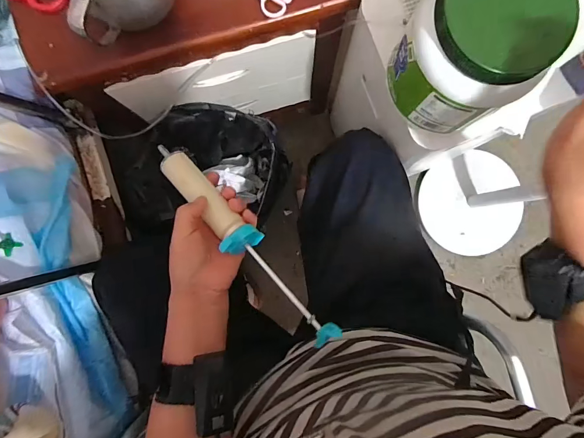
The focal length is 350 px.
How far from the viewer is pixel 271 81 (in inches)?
29.41

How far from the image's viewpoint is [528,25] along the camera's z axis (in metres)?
0.282

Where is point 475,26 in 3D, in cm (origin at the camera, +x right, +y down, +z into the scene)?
(15.8, -16.5, 28.7)

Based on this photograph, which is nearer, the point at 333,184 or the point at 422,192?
the point at 333,184

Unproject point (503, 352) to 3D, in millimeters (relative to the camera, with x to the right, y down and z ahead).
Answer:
(284, 179, 447)

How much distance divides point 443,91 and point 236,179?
569 mm

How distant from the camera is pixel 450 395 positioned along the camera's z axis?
0.887 feet

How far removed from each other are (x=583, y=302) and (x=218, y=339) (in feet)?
1.159

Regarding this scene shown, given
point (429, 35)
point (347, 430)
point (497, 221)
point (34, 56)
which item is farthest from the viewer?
point (497, 221)

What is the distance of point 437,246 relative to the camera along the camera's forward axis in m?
0.934

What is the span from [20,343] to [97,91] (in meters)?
0.385

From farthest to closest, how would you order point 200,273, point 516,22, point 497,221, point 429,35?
1. point 497,221
2. point 200,273
3. point 429,35
4. point 516,22

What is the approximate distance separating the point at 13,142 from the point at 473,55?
637 millimetres

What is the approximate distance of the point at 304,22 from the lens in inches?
20.28

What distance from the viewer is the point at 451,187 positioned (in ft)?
2.928

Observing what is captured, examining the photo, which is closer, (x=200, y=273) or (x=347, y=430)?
(x=347, y=430)

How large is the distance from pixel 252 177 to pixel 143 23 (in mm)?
438

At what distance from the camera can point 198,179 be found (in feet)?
1.368

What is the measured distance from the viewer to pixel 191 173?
41.9 cm

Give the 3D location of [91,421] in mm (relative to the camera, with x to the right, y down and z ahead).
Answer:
(-258, 262, 463)

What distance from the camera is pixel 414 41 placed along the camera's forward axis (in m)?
0.333

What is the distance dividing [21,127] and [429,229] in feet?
2.921

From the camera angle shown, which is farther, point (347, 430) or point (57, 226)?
point (57, 226)
